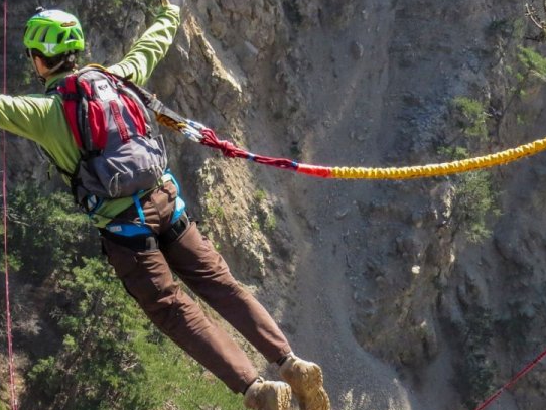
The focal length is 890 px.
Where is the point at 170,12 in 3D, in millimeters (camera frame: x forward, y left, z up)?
(7473, 862, 1620)

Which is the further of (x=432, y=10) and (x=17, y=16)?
(x=432, y=10)

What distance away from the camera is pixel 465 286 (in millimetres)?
31378

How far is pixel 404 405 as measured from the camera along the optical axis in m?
28.3

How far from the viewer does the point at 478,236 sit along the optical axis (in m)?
30.2

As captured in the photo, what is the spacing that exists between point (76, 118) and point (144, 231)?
0.91 meters

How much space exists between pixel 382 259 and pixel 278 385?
23.1m

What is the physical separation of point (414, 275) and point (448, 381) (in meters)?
4.22

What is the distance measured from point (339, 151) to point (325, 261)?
3792mm

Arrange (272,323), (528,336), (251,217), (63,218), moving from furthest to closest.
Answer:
(528,336) > (251,217) > (63,218) > (272,323)

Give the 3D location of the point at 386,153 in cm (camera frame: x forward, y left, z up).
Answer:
(2985, -371, 170)

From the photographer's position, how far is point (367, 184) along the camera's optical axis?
29.8 meters

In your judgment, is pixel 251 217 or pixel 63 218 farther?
pixel 251 217

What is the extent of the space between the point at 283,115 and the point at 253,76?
1.80 metres

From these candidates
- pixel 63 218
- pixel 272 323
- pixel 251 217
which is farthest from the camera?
pixel 251 217

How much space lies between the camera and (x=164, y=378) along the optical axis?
20631 mm

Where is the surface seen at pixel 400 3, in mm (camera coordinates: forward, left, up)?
(31761, -4432, 7061)

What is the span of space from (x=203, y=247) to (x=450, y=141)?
79.1ft

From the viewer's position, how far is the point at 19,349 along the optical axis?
72.3ft

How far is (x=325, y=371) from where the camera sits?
26483mm

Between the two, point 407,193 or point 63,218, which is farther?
point 407,193

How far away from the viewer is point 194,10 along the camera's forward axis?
2566cm

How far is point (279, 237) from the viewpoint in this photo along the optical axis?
27.3 meters
